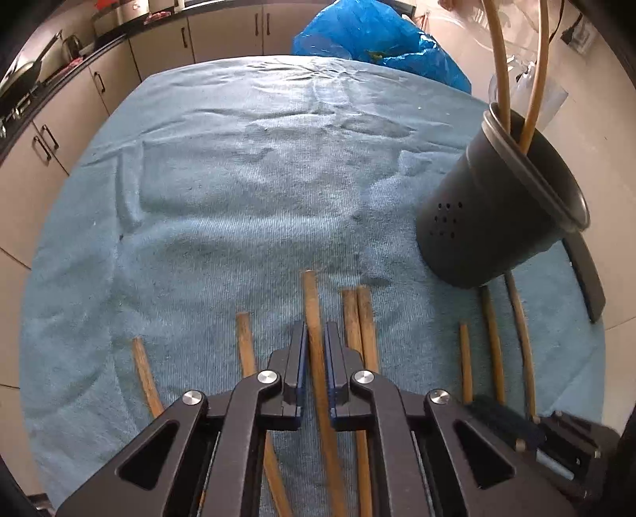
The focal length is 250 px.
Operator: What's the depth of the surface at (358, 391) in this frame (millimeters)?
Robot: 74
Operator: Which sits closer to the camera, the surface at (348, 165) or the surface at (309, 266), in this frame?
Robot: surface at (309, 266)
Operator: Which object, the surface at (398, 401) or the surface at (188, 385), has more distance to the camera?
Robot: surface at (188, 385)
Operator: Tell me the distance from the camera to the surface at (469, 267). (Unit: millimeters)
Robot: 126
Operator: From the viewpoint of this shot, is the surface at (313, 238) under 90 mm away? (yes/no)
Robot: no
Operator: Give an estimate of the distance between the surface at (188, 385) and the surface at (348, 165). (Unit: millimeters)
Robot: 186
